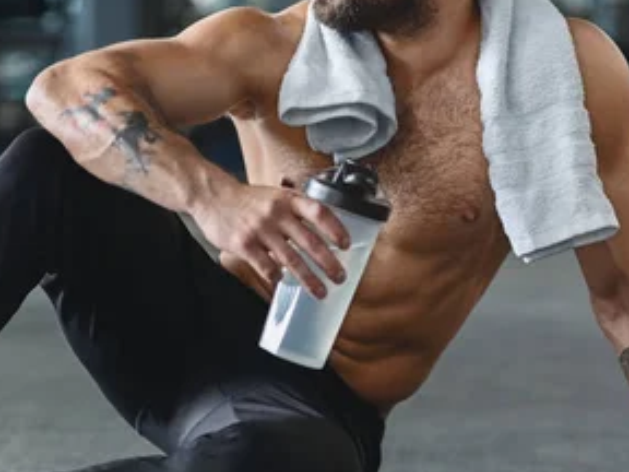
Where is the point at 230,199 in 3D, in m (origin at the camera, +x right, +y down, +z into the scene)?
(-0.07, -0.03, 1.57)

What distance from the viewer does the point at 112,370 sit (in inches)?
77.0

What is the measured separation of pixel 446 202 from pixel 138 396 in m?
0.38

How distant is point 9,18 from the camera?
21.5ft

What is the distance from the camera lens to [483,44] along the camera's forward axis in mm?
1881

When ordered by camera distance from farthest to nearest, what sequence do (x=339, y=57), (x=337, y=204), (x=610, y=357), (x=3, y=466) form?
(x=610, y=357), (x=3, y=466), (x=339, y=57), (x=337, y=204)

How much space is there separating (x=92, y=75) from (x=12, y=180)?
126 mm

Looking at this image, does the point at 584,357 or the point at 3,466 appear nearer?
the point at 3,466

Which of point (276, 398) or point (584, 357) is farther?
point (584, 357)

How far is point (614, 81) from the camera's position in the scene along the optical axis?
190 cm

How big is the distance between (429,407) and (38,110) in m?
1.49

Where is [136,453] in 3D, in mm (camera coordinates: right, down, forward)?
(-243, 297, 2526)

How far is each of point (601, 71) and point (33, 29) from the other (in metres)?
5.23

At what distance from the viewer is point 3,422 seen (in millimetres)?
2802

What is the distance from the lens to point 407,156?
190 cm

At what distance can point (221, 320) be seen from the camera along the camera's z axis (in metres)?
1.90

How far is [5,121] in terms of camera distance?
281 inches

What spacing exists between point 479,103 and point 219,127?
195 inches

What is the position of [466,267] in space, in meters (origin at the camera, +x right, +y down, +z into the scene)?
(0.16, 0.03, 1.97)

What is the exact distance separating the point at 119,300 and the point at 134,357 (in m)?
0.08

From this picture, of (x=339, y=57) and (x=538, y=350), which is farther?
(x=538, y=350)

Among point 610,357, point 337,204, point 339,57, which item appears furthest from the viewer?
point 610,357

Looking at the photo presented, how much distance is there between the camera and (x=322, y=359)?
5.36 ft
